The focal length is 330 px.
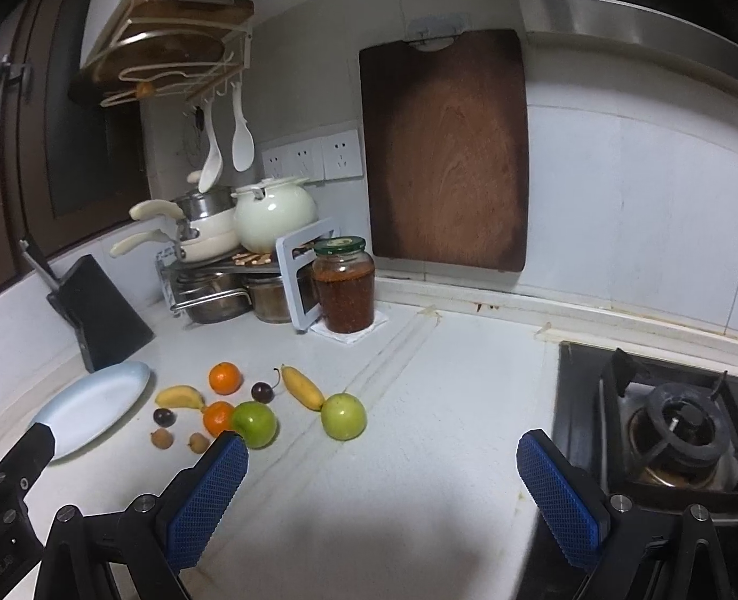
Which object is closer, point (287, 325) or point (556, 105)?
point (556, 105)

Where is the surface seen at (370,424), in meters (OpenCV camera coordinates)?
(0.001, 0.138, 0.349)

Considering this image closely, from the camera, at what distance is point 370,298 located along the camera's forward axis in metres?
0.538

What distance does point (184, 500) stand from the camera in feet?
0.213

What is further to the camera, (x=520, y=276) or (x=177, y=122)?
(x=177, y=122)

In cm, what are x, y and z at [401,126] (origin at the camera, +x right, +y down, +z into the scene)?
(4.9, -28.4, 48.1)

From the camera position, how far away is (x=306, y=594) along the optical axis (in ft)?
0.560

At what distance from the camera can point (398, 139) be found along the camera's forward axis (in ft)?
1.613

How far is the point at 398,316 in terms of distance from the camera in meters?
0.587

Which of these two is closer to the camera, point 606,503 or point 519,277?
point 606,503

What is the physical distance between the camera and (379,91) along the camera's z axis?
472 millimetres

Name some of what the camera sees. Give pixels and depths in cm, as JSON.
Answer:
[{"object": "pale green apple", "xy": [344, 415], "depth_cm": 31.8}]

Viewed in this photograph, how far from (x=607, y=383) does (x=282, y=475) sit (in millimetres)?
370

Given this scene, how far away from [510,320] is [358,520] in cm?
41.7

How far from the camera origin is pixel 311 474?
0.945ft

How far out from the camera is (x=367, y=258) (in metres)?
0.523

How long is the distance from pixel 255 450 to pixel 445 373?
0.846 feet

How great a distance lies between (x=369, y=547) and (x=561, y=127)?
1.852 ft
